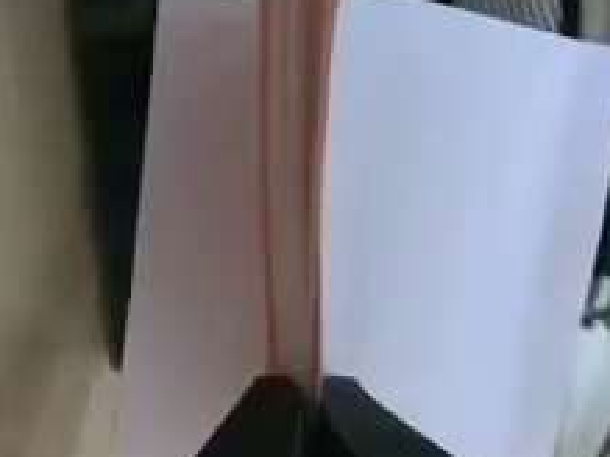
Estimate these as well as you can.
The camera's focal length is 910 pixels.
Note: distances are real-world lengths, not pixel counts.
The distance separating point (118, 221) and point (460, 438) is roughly 10 centimeters.
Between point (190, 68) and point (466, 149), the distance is 5 centimeters.
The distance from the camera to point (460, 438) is 15 centimeters.
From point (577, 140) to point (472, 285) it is 3 centimeters.
